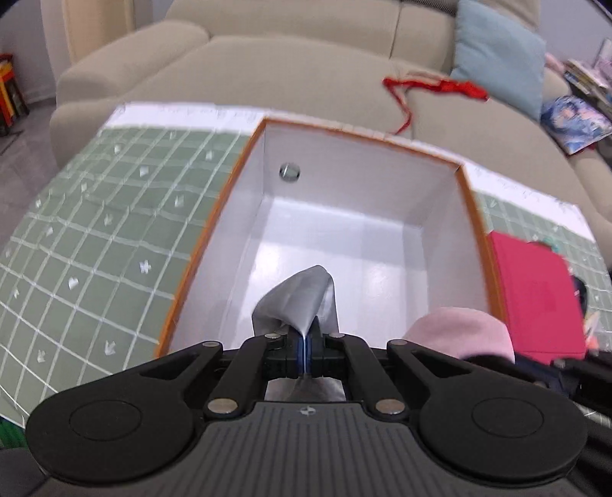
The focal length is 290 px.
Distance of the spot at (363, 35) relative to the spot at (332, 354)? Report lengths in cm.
113.1 centimetres

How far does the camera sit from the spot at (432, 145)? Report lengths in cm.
51.2 centimetres

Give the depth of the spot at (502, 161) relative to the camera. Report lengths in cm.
51.2 centimetres

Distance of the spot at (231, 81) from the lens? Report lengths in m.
0.553 metres

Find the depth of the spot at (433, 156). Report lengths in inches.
10.1 inches

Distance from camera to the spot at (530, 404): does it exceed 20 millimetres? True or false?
true

